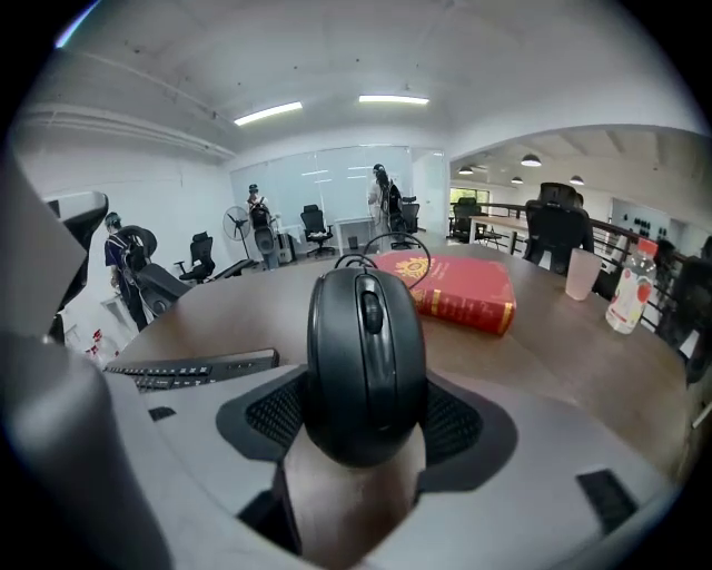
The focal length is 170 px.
Compute the depth of the surface at (408, 160) in camera coordinates. Report lengths in m. No need to be exact. Leave out the unit.
Answer:
3.3
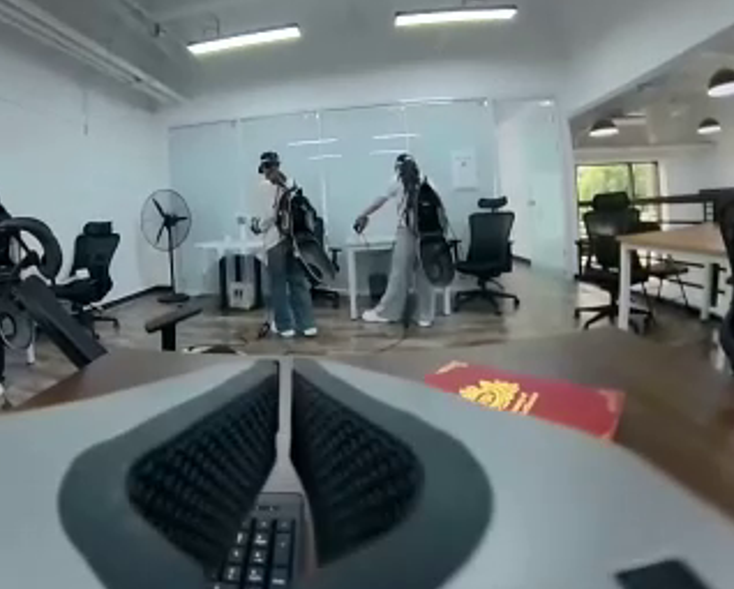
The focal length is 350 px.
Compute the depth of the surface at (409, 245) in camera coordinates. Report lengths in m. No need to be exact. Leave out the unit.
Answer:
3.0
